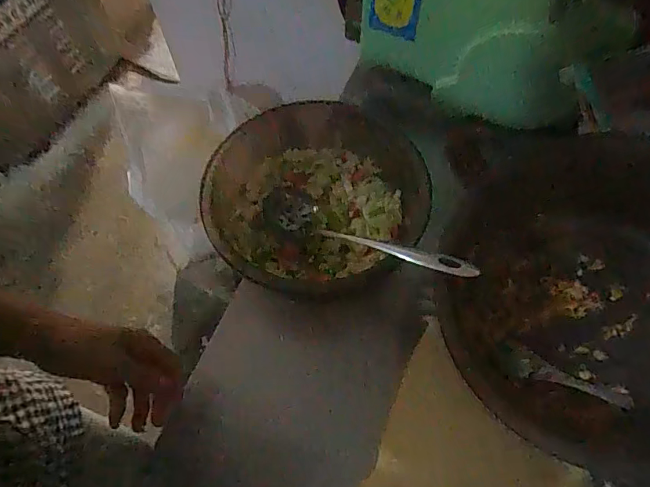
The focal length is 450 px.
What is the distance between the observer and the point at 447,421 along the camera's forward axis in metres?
0.482

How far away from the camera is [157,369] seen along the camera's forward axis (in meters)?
0.458

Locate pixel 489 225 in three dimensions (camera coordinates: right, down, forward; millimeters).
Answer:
(216, -24, 593)

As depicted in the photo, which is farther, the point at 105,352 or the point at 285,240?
the point at 285,240

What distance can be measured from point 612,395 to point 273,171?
1.561ft

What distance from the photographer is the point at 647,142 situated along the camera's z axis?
1.657 feet

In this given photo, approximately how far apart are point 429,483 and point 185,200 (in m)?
1.191

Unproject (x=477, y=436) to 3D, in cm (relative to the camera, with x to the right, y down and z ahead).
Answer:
(15.8, 20.0, 46.8)

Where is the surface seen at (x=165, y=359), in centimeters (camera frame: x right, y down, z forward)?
(-16.1, 11.6, 46.0)

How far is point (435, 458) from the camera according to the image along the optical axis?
1.533 feet

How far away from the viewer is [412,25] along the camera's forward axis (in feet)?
1.856

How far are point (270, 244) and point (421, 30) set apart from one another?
0.333 metres

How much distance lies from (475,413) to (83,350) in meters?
0.399

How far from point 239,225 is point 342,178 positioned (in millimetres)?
147

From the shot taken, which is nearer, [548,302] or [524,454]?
[524,454]

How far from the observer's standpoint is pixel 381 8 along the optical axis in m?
0.576

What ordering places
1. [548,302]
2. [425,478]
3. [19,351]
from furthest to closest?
[548,302]
[425,478]
[19,351]

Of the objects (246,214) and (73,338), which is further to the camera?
(246,214)

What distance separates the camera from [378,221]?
22.64 inches

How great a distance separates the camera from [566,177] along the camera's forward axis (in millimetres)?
556

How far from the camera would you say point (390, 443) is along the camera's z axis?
0.484 meters

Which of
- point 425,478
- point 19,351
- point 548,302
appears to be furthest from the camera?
point 548,302

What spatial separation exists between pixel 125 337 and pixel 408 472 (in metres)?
0.316
